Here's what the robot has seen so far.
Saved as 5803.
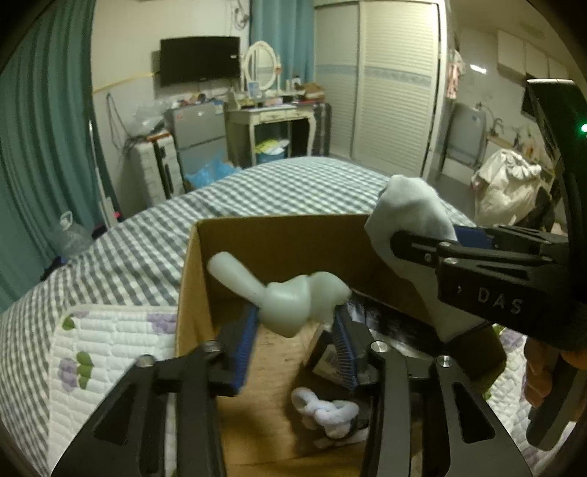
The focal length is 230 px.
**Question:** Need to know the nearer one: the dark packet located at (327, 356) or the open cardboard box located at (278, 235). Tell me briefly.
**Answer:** The dark packet is closer.

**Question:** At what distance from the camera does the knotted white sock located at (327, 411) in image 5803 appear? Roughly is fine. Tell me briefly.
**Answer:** Maybe 12 cm.

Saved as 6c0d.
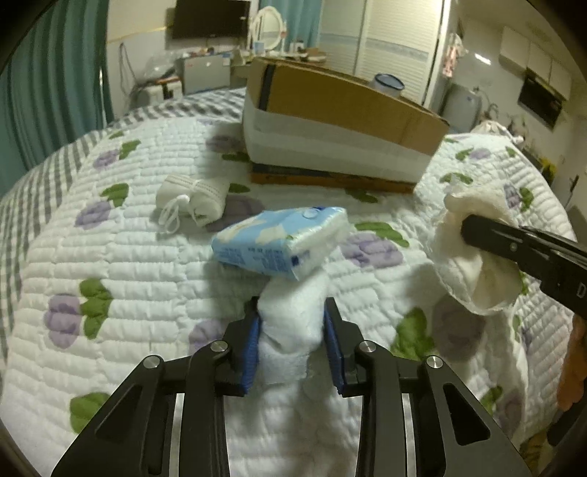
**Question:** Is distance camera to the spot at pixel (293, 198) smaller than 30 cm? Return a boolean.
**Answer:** True

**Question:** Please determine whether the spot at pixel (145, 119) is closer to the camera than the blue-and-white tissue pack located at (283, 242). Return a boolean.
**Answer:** False

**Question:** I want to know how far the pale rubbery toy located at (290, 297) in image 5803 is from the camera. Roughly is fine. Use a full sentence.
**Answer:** The pale rubbery toy located at (290, 297) in image 5803 sits about 11 cm away.

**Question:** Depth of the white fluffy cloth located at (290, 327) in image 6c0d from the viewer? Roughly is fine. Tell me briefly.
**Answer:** It's 9 cm away.

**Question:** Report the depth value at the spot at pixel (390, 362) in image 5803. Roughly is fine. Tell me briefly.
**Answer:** It's about 7 cm away.

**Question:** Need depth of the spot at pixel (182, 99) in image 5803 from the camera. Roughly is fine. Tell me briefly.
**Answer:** Around 132 cm.

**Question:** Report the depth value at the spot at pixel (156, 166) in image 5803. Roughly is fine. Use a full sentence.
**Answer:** The spot at pixel (156, 166) in image 5803 sits about 120 cm away.

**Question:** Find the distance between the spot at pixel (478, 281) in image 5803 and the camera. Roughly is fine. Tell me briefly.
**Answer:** About 6 cm from the camera.

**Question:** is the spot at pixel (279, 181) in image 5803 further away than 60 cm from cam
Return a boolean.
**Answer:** False

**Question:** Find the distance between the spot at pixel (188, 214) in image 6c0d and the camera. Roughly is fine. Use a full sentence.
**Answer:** The camera is 16 cm from the spot at pixel (188, 214) in image 6c0d.

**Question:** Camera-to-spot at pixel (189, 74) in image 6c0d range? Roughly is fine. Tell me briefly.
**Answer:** Somewhere near 112 cm.

